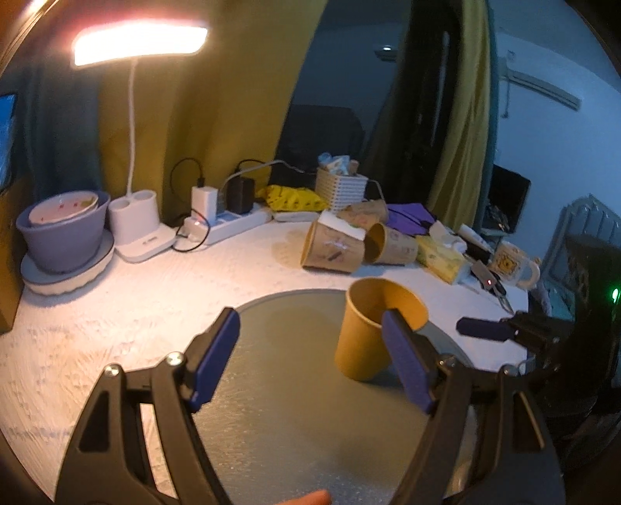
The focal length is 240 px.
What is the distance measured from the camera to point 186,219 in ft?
1.23

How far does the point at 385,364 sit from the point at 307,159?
26.77 inches

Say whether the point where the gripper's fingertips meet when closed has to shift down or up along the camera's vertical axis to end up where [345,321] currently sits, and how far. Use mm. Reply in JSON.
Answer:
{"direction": "down", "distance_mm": 20}

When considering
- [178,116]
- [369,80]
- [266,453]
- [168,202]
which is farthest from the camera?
[369,80]

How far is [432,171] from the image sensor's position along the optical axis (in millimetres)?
1013

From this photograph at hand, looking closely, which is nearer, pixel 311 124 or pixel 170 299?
pixel 170 299

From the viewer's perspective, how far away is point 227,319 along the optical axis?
0.10 m

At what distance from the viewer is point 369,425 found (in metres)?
0.15

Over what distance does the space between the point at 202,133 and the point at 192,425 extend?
432 millimetres

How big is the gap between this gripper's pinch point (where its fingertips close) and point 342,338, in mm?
76

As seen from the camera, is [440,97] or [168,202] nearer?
[168,202]

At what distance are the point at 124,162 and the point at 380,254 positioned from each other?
1.452ft

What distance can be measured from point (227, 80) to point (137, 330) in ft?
1.30

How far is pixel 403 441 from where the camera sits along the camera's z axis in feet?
0.45

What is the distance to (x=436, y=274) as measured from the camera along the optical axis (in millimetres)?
411

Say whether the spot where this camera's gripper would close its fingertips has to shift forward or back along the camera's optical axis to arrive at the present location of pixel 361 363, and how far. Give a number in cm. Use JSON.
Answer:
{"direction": "forward", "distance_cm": 4.7}

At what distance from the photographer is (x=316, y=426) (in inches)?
5.77

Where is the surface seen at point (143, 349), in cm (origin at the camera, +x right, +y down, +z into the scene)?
(-15.4, 9.1, 16.7)

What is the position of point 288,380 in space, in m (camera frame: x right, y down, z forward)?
(-0.018, 0.111, 0.183)

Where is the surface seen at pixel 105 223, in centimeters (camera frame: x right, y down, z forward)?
(-32.6, -4.3, 27.5)

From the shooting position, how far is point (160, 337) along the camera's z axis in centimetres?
18.7

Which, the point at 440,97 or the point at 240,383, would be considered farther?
the point at 440,97

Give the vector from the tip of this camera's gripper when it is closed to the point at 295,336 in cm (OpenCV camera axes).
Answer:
(-1.3, 5.3, 10.1)

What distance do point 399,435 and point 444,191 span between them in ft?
3.78

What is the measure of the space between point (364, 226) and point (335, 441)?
36.8 cm

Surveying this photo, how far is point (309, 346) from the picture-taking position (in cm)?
22.3

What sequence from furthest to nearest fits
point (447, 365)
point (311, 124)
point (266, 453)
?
1. point (311, 124)
2. point (266, 453)
3. point (447, 365)
